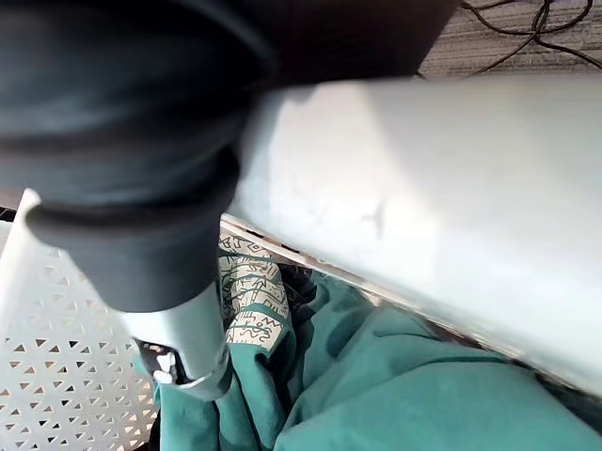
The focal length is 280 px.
Give me the depth of the point at column 29, row 189. In inches, please. Leave out the unit. 1.7
Q: distance between the point at column 29, row 189 and the point at column 269, row 58 (inches)? Leave out the unit. 1.7
At what distance from the camera does the point at column 273, row 150 appear (inches)? Leave out the unit. 2.5
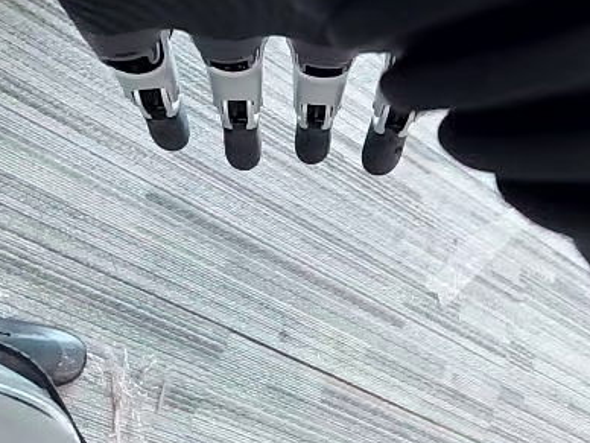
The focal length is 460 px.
Give me the depth of the point at column 373, row 407. In inches, please. Leave out the unit. 25.9
Q: distance between the point at column 139, row 41 and the point at column 514, row 98 (inches)? Leave out the unit. 3.2
At what distance from the camera does the point at column 139, row 41 appear (inches)? Leave out the unit. 4.0
